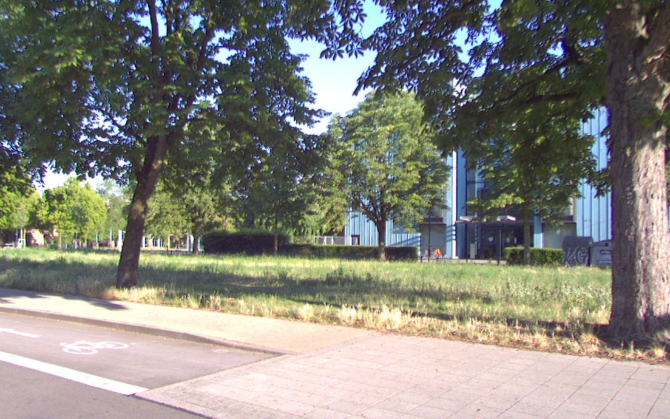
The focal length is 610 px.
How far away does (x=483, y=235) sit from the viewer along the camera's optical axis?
50152 mm

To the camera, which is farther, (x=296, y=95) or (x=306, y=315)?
(x=296, y=95)

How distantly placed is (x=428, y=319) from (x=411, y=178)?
25.0 metres

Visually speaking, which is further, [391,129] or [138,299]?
[391,129]

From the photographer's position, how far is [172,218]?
4503 cm

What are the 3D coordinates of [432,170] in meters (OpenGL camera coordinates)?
(5.42, 2.11, -35.50)

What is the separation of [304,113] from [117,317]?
5.83 metres

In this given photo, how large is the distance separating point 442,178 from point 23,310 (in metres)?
31.8

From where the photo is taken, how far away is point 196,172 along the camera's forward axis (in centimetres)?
1554

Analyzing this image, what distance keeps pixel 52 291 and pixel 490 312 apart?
982cm

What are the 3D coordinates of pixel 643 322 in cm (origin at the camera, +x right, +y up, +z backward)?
(358, -130, -761)

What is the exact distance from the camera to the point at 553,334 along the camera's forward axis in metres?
7.93

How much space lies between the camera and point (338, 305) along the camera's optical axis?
35.9 ft

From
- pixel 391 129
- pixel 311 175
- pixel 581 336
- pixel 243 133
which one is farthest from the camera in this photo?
pixel 391 129

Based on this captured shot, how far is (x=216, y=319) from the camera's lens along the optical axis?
948 cm

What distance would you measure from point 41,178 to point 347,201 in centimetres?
2027

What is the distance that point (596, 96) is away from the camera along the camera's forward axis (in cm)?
1118

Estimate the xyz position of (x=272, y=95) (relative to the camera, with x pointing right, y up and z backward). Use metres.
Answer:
(-1.27, 2.20, -12.03)

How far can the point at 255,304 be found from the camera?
10.9 m

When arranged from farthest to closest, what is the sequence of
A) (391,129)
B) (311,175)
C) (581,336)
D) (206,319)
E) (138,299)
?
(391,129) → (311,175) → (138,299) → (206,319) → (581,336)

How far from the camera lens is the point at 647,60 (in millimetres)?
7690

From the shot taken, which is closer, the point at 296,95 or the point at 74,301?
the point at 74,301

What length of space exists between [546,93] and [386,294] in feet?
17.9
